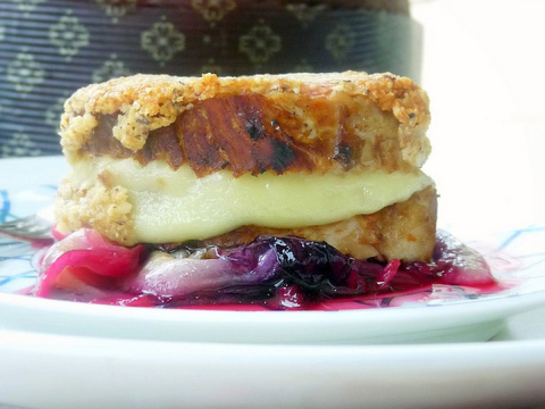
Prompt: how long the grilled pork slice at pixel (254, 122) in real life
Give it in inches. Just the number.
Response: 3.0

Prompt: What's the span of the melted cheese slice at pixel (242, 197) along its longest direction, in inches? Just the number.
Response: 3.0

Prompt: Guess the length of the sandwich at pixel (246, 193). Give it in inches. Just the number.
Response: 3.1

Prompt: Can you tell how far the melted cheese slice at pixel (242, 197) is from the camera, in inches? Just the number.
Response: 9.2

